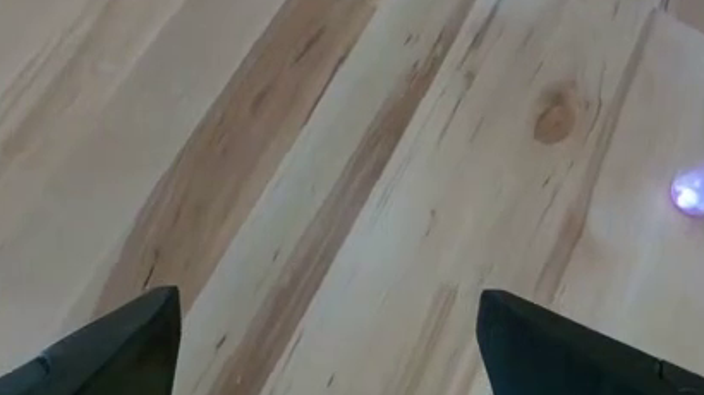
The spot at (30, 35): less than 52 centimetres from camera? Write 1 for yes and 0 for no.
1
The spot at (6, 153): less than 10 centimetres from camera? Write 1 for yes and 0 for no.
0
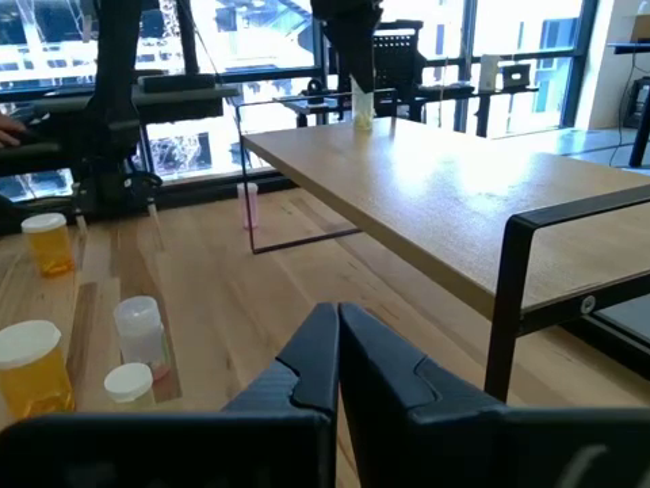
The spot at (99, 334): less than 22 centimetres from camera? Write 1 for yes and 0 for no.
0
The spot at (469, 251): less than 10 centimetres from camera? Write 1 for yes and 0 for no.
0
